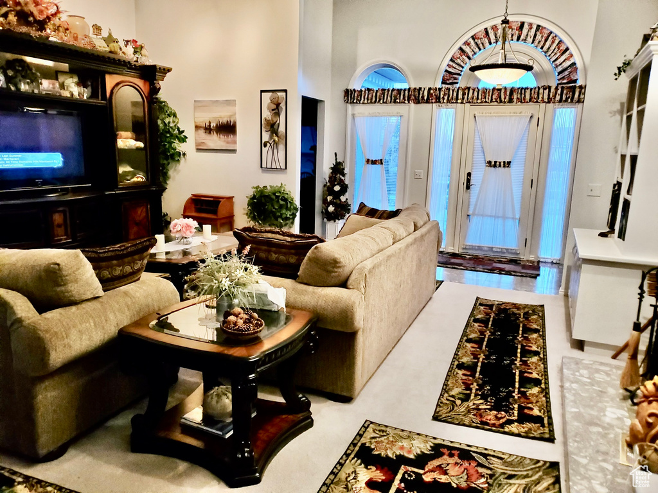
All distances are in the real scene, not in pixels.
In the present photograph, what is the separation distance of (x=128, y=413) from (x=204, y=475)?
30.5 inches

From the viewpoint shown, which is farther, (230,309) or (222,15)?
(222,15)

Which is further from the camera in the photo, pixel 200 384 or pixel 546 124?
pixel 546 124

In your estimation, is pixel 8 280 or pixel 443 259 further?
pixel 443 259

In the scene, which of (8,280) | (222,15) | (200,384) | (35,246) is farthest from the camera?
(222,15)

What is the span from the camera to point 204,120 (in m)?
6.91

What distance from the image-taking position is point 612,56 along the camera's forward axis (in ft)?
16.0

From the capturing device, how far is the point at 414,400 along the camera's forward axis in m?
3.02

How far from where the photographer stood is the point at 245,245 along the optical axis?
3225mm

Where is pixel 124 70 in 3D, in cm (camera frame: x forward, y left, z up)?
(584, 243, 209)

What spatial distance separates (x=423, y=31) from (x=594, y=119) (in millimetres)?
2989

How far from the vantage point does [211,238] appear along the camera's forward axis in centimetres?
478

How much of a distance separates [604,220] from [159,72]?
541 cm

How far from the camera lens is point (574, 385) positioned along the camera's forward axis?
3035 mm

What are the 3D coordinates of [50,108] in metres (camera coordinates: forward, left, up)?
(5.24, 2.96, 1.47)

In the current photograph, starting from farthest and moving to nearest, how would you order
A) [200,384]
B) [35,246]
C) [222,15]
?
[222,15], [35,246], [200,384]

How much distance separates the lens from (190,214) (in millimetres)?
6805

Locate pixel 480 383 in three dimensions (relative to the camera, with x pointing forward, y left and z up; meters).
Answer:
(3.27, -1.01, -0.91)

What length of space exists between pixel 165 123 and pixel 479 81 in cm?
443

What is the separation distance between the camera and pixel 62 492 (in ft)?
6.97

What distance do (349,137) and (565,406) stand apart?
18.6 ft

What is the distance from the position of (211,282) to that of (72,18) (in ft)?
14.8

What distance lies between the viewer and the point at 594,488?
2119 mm
